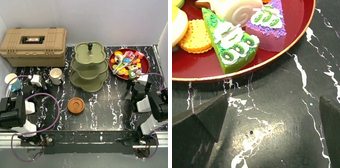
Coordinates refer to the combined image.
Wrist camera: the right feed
Is the plate located at x=294, y=27 located on the left relative to the gripper in this image? (Y/N)
N
Left or right of the gripper: the green kiwi cake slice located at x=231, y=44?
left
